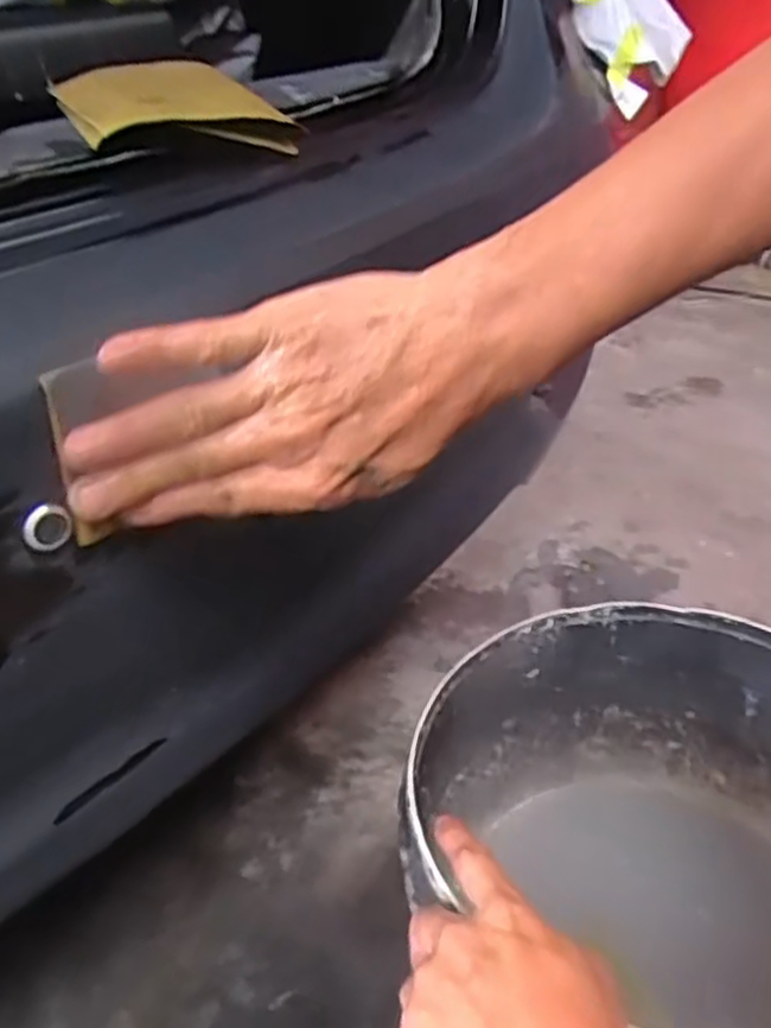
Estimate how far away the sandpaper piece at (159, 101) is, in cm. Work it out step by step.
Opposite edges: (59, 109), (289, 116)
True span ≈ 13.1 cm
Apparent span = sqrt((289 - 59)^2 + (116 - 109)^2) = 230 px
Focal length ≈ 800 px
Distance = focal length * true span / apparent span = 800 * 13.1 / 230 = 45.6 cm
